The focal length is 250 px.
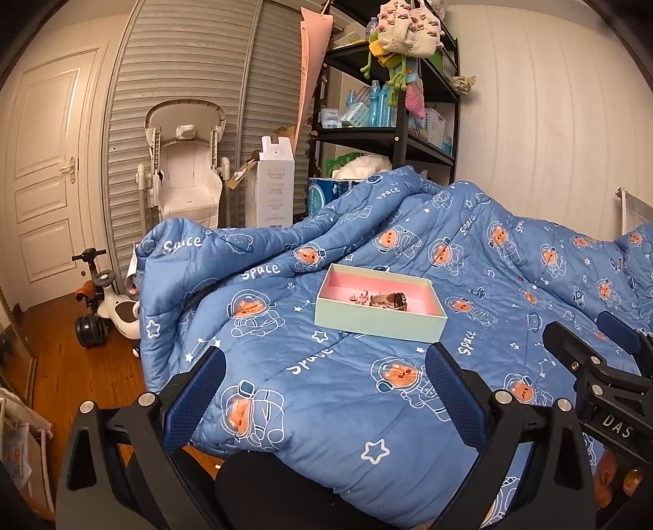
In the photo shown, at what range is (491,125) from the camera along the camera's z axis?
1.081 m

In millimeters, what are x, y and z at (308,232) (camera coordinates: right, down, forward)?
(-41, -98, 575)

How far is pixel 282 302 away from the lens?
1.348 ft

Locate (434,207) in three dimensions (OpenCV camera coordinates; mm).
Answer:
(269, -166, 567)

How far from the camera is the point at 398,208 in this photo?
2.131 feet

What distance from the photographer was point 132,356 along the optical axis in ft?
2.874

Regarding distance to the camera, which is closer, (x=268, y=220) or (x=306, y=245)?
(x=306, y=245)

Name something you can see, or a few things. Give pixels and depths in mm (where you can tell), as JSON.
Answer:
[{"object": "white high chair", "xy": [184, 171], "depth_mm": 1178}, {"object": "ride-on toy", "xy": [102, 306]}, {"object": "black shelf rack", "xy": [392, 135], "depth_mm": 822}, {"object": "blue space-print quilt", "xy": [327, 375], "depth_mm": 276}, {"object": "tall carton", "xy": [276, 188], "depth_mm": 718}]

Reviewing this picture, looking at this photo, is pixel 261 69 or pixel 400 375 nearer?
pixel 400 375

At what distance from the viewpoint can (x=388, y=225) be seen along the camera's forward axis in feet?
2.147

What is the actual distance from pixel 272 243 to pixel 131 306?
41.21 inches

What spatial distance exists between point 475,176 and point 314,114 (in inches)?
40.80

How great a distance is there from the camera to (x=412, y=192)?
0.690 m

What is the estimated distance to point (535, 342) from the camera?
344 mm

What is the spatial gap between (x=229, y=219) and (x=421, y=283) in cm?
124.2

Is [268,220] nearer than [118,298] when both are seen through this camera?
Yes

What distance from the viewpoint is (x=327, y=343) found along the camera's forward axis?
0.339m

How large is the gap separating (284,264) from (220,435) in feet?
1.081
